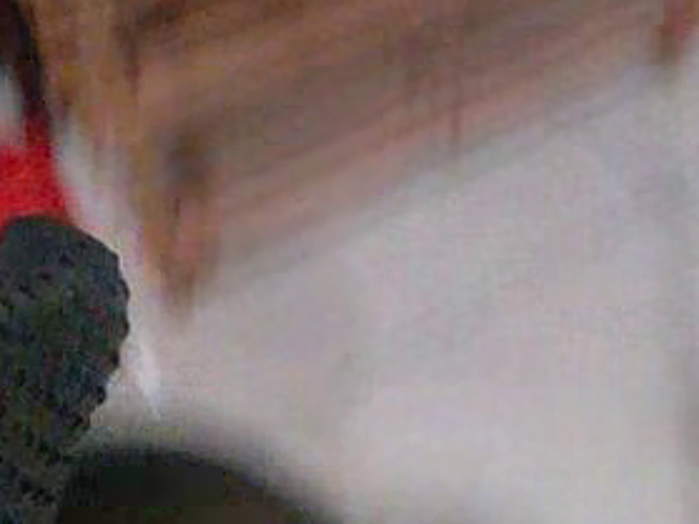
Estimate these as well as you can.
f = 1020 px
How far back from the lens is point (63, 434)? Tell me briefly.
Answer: The z-distance from the camera to point (63, 434) is 0.091 metres.
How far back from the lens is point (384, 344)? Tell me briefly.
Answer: The z-distance from the camera to point (384, 344) is 0.815 metres.
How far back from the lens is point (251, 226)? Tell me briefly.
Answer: The z-distance from the camera to point (251, 226) is 0.842 metres.
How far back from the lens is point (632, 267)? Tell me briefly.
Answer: The z-distance from the camera to point (632, 267) is 0.835 metres.
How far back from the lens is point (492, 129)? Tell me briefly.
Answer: The z-distance from the camera to point (492, 129) is 0.904 metres.
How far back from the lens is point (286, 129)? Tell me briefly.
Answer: The z-distance from the camera to point (286, 129) is 0.859 metres.
